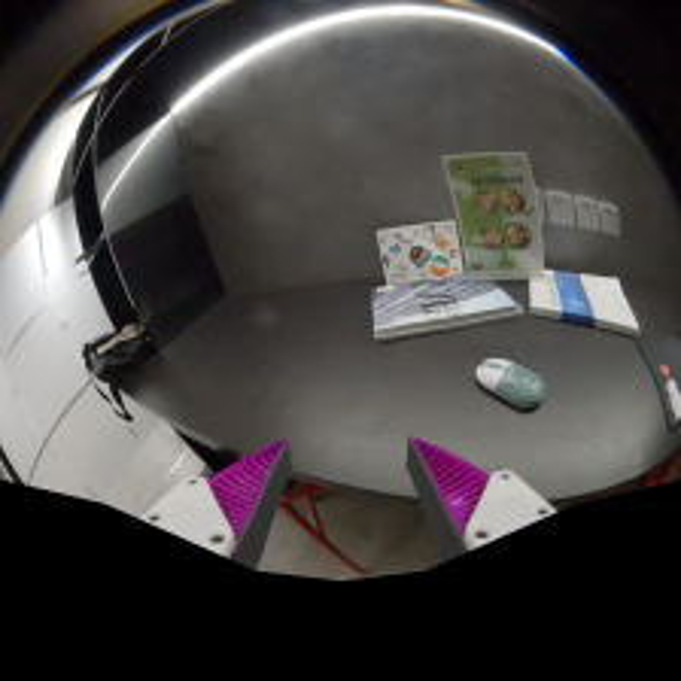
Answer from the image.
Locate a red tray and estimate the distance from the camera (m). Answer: I can't spot any red tray.
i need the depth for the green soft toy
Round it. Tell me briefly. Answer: I can't tell, because I don't see any green soft toy.
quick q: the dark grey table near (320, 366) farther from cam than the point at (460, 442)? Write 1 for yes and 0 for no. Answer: 1
